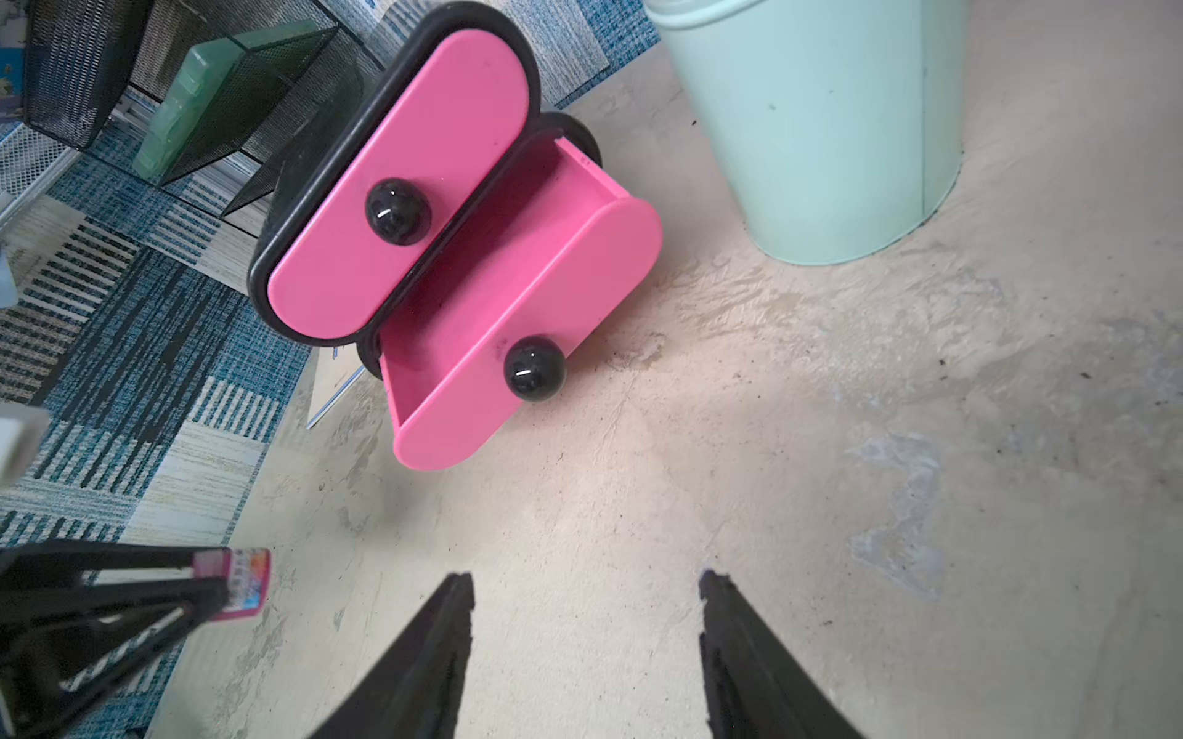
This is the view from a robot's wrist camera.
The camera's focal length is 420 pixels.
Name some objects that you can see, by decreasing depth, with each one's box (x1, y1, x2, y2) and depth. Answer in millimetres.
- blue woven rug: [0, 0, 657, 739], 620 mm
- light green metal bucket: [644, 0, 966, 265], 162 mm

